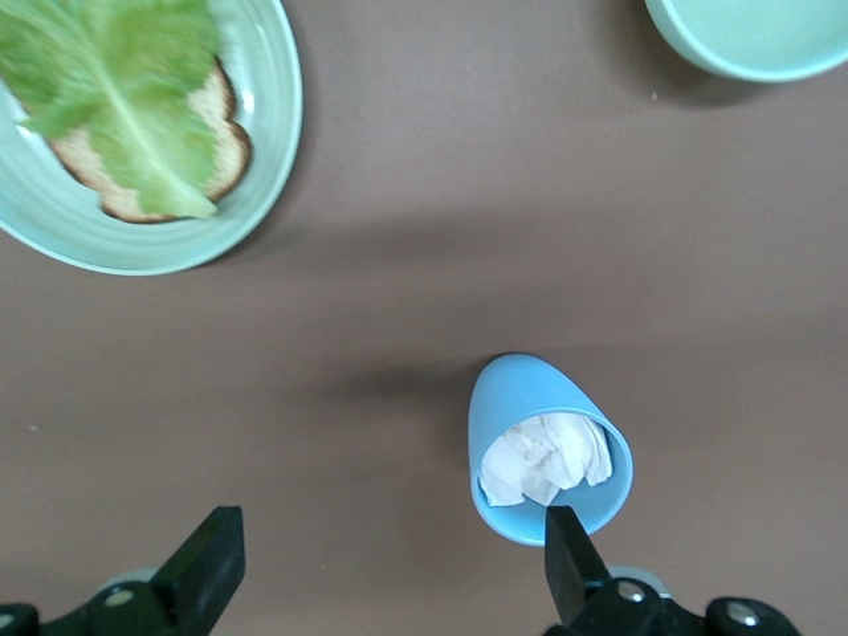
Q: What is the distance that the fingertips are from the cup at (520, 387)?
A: 13.1 cm
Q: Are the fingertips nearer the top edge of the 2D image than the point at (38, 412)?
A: no
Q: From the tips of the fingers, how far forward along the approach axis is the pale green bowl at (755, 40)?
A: 12.2 cm
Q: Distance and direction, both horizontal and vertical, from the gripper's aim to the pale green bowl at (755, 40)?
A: 18.2 cm right, 20.1 cm up
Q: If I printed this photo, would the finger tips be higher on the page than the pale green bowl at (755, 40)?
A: no
